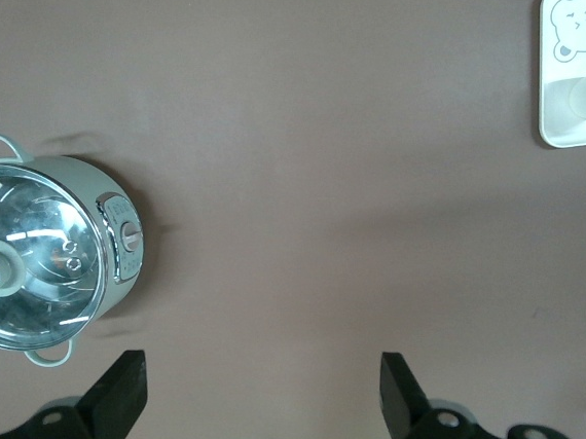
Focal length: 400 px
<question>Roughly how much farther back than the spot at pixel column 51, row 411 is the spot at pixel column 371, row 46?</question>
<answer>Roughly 45.0 cm.</answer>
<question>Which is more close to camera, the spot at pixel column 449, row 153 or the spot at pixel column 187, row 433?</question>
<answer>The spot at pixel column 449, row 153.</answer>
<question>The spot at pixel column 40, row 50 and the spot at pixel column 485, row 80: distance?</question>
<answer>Roughly 63.8 cm.</answer>
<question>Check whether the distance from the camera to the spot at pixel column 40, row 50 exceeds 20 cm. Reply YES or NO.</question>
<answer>YES.</answer>
